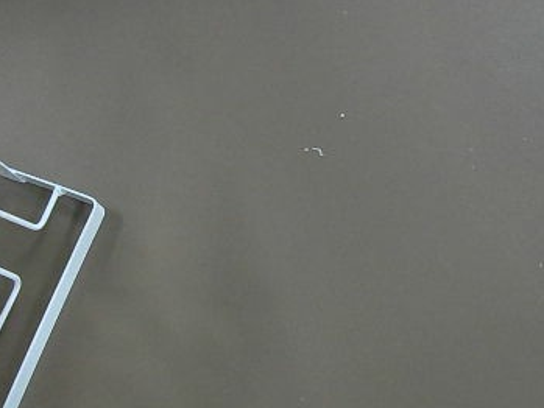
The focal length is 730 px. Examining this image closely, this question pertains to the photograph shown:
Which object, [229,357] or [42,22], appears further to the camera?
[42,22]

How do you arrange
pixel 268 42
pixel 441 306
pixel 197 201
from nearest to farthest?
1. pixel 441 306
2. pixel 197 201
3. pixel 268 42

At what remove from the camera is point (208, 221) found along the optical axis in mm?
409

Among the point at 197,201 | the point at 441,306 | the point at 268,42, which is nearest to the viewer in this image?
the point at 441,306

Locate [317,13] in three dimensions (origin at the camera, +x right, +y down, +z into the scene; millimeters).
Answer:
(27, -115, 445)

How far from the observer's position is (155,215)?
41.4cm

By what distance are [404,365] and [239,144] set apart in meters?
0.156

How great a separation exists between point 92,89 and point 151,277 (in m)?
0.126

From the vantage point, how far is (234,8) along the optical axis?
1.486ft

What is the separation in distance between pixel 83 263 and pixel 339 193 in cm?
15.0

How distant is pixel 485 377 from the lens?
365 mm

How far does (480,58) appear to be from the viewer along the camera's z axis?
0.423m

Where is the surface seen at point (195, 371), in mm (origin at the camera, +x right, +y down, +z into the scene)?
(-41, 89, 382)

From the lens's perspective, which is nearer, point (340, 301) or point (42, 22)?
point (340, 301)

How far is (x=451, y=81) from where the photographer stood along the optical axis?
421 mm

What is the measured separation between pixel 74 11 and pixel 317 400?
0.932 feet

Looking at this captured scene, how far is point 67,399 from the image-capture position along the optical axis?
0.385 meters

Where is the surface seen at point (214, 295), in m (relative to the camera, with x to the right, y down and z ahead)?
(-0.032, 0.050, 0.395)

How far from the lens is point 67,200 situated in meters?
0.422

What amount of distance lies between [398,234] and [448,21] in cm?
13.5

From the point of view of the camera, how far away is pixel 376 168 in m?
0.408

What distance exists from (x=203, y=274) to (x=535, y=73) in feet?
0.719

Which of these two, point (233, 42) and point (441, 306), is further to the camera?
point (233, 42)
